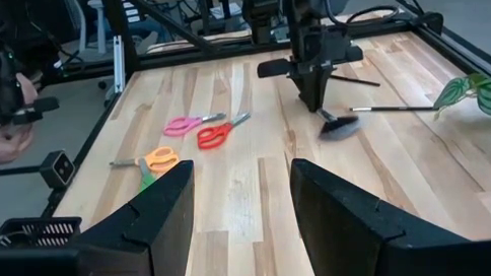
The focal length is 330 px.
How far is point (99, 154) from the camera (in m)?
0.613
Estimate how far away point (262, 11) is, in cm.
78.9
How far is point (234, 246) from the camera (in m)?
0.405
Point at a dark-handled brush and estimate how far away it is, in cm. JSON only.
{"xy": [342, 127], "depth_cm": 55.1}
